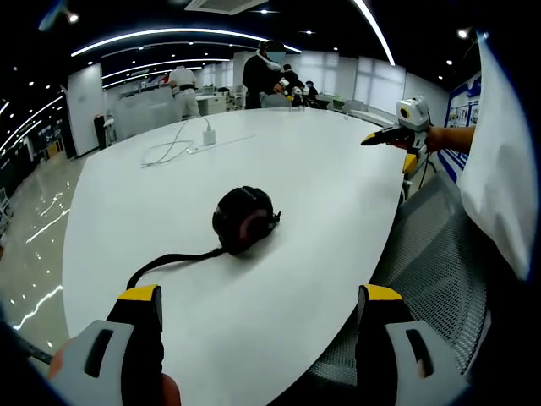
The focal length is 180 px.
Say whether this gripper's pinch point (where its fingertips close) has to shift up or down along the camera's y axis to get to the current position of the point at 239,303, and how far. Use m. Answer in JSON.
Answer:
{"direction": "down", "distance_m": 0.060}

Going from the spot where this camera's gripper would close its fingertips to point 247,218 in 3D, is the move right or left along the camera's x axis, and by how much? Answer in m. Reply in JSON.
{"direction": "left", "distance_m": 0.027}

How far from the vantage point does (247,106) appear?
1.525 metres

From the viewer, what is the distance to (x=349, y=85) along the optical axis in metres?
4.197

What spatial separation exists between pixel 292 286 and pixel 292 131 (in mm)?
735

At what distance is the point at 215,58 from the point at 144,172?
694.3 centimetres

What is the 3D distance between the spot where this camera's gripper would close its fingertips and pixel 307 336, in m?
0.113

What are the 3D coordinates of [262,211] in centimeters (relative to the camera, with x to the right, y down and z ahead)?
(-0.5, 0.7, 23.5)

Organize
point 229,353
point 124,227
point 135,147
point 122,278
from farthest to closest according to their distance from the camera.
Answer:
point 135,147 > point 124,227 > point 122,278 > point 229,353

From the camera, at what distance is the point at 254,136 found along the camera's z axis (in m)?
0.688

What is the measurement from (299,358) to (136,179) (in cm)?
53.2

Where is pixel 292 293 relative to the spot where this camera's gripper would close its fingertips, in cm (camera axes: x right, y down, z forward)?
(2.9, 5.3, 9.5)

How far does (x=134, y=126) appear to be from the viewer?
79.1cm

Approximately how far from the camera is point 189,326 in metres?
0.163

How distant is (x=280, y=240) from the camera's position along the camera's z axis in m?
0.279

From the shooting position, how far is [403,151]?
83.5 cm

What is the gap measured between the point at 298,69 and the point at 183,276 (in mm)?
6952

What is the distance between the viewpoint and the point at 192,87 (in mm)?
2102

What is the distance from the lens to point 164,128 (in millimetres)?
833

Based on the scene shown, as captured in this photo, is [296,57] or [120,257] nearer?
[120,257]

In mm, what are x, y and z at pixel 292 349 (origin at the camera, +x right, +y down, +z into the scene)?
(29, 160, 151)

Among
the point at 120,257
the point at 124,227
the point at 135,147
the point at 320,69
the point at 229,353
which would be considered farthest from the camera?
the point at 320,69

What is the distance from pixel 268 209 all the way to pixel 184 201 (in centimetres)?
19.4

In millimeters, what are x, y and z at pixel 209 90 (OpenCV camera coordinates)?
(-1729, -3484, 4407)

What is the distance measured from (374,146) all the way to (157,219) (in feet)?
3.152

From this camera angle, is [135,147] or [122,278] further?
[135,147]

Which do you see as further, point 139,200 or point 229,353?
point 139,200
